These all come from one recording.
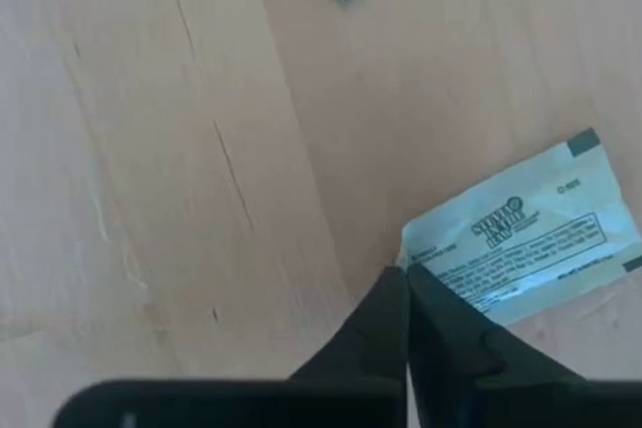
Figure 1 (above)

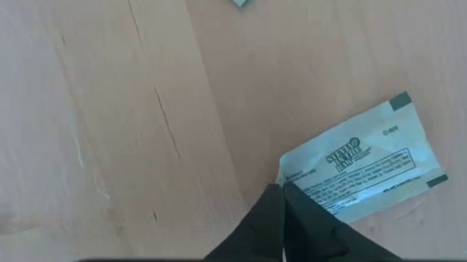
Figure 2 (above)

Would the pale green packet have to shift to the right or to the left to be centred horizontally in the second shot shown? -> Left.
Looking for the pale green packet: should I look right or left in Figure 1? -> Right.
